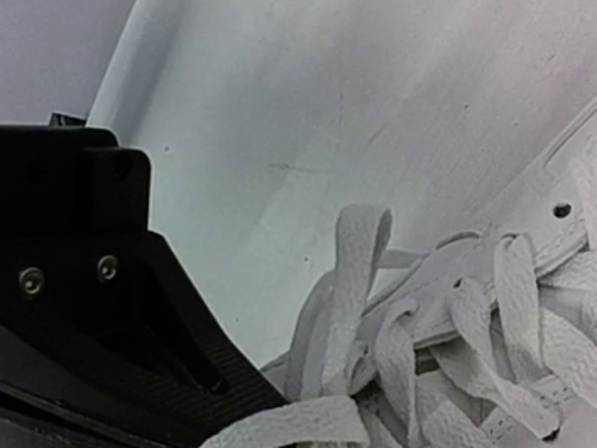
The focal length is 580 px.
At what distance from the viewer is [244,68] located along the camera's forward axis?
360mm

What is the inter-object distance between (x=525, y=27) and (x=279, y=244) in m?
0.16

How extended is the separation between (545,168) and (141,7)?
0.51 metres

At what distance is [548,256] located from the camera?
0.348 ft

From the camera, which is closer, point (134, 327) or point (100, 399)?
point (100, 399)

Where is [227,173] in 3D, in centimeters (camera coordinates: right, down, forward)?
(-4.4, -3.1, 35.7)

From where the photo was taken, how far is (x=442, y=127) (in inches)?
8.99

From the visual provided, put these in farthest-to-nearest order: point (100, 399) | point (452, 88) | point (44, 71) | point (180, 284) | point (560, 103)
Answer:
point (44, 71) > point (452, 88) > point (560, 103) > point (180, 284) > point (100, 399)

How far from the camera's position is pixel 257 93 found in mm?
342

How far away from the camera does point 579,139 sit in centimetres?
12.6

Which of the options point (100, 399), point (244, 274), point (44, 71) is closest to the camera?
point (100, 399)

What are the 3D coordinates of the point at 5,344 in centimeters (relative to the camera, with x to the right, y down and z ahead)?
(-5.6, 2.3, 10.0)

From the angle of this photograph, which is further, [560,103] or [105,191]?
[560,103]

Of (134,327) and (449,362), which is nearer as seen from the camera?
(449,362)

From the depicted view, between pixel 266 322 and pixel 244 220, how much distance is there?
64mm

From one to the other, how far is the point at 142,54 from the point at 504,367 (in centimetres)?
48.6

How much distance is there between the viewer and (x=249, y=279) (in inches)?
12.76

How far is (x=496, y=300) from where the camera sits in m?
0.11

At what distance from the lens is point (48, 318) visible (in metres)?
0.11

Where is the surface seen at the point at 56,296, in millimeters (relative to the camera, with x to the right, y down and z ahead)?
(-54, 16, 121)

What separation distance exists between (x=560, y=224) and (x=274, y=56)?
0.25 meters

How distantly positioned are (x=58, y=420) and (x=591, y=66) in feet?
0.62

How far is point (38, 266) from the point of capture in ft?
0.39
